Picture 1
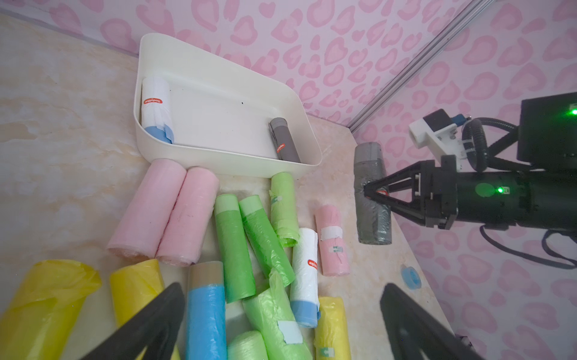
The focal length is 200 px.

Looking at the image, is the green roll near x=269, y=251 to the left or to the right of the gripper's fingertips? left
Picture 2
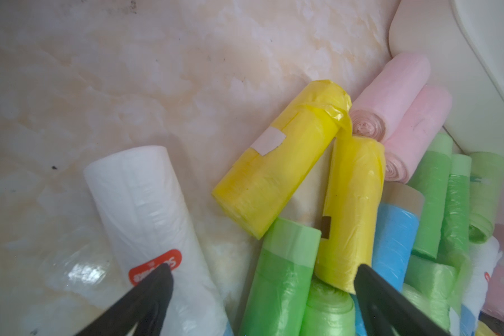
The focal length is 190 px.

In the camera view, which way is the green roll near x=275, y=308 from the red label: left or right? right
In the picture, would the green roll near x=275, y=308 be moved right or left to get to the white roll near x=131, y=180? left
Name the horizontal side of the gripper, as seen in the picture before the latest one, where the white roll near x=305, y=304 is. right
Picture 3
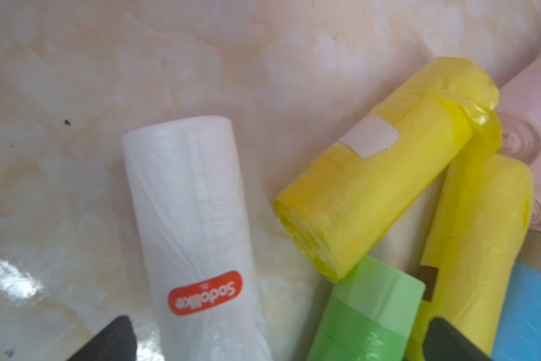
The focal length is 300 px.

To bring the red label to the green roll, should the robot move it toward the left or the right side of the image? right
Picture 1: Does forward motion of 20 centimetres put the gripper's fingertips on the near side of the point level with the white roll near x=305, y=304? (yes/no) no
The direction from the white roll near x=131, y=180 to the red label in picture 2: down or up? down
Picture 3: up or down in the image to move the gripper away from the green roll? up
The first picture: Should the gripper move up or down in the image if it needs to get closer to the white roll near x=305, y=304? down
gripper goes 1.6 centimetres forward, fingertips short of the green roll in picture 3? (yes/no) yes
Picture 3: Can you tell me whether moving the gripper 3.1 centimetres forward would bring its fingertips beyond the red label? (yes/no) yes
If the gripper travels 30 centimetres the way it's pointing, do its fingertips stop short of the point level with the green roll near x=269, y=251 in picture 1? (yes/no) no
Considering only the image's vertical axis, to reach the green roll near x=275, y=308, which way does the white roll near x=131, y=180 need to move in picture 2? down
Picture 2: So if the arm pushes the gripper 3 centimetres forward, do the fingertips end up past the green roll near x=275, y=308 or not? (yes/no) yes
